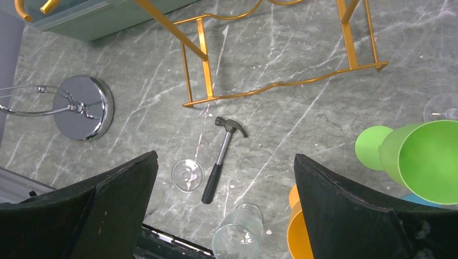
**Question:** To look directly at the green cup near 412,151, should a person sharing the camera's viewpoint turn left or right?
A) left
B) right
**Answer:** B) right

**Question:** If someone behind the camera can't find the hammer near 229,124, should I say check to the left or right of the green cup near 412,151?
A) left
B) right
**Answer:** A) left

